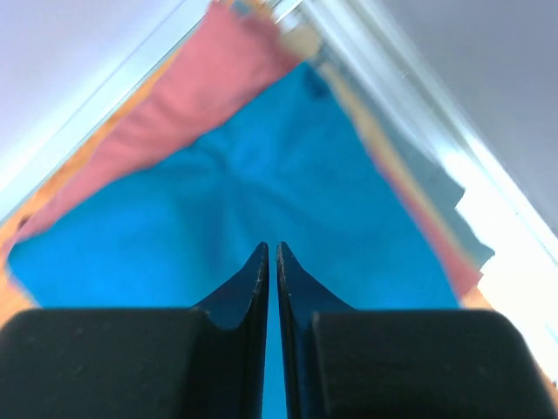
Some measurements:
<question>Range to point column 166, row 246?
A: 35 centimetres
B: 63 centimetres
C: 11 centimetres
D: 19 centimetres</question>
<answer>D</answer>
<question>Is point column 23, row 127 less than 10 centimetres from the camera?
A: No
B: Yes</question>
<answer>A</answer>
<question>So how far away from us is point column 547, row 280 in this picture?
A: 36 centimetres
B: 25 centimetres
C: 12 centimetres
D: 17 centimetres</question>
<answer>B</answer>
<question>What's the camera's distance to point column 364, row 212?
A: 17 centimetres
B: 27 centimetres</question>
<answer>A</answer>
<question>distance point column 538, row 253 and point column 547, row 280
A: 2 centimetres
B: 1 centimetre</question>
<answer>A</answer>
<question>Estimate depth: point column 384, row 13.
A: 74 centimetres
B: 27 centimetres
C: 45 centimetres</question>
<answer>B</answer>
<question>what depth is point column 452, row 270 at
A: 18 centimetres
B: 38 centimetres
C: 80 centimetres</question>
<answer>A</answer>
